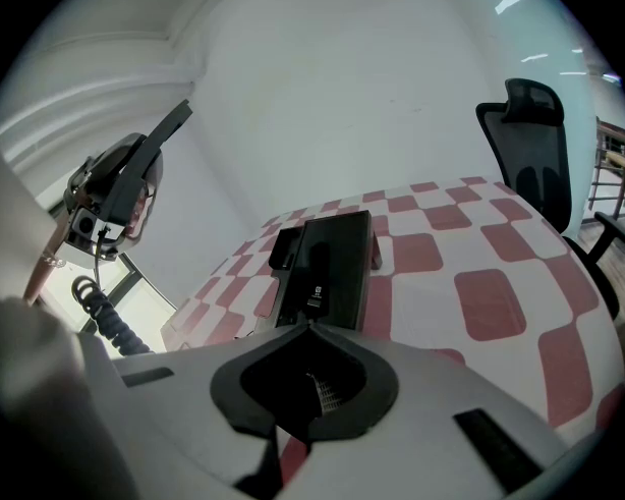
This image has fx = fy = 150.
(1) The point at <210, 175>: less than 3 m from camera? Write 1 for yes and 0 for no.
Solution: 1
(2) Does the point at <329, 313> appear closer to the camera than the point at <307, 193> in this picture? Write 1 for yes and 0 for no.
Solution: 1
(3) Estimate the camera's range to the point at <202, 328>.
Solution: approx. 0.248 m
